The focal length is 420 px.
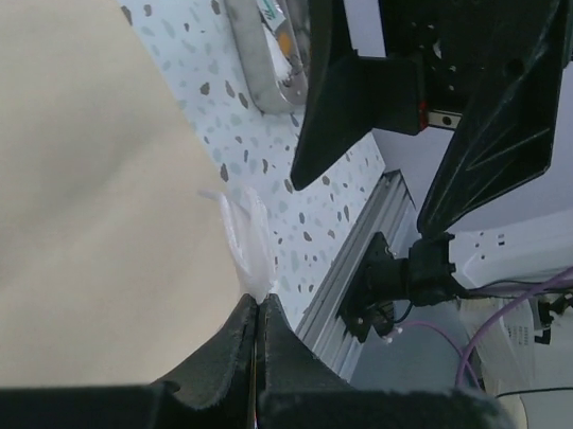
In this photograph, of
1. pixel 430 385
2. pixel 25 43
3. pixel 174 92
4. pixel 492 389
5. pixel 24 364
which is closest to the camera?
pixel 24 364

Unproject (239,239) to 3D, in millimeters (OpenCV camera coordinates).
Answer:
(-15, 8, 135)

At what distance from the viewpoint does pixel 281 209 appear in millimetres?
514

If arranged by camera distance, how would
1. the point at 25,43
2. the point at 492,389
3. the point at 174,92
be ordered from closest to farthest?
the point at 25,43
the point at 174,92
the point at 492,389

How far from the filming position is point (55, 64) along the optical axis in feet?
1.03

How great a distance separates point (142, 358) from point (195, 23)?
0.35 metres

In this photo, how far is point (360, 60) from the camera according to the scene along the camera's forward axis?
0.26 meters

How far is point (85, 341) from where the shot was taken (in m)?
0.29

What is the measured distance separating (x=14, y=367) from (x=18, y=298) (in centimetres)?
4.3

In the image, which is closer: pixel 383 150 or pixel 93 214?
pixel 93 214

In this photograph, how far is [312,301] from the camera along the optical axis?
529mm

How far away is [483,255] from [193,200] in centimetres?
35.5

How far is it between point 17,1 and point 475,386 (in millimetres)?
1047

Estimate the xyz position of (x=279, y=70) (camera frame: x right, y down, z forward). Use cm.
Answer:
(-1.0, -19.6, 56.8)

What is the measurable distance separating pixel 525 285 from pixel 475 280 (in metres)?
0.39

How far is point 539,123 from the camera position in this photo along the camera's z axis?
0.20 meters

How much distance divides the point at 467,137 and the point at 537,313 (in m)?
1.46

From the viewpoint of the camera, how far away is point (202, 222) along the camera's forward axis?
0.40m

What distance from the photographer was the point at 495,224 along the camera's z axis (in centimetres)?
81.6

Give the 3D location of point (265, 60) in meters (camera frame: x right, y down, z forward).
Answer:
(-0.024, -0.180, 0.489)

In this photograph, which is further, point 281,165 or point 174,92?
point 281,165

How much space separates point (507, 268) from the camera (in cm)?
49.2

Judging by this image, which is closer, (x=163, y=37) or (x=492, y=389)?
(x=163, y=37)
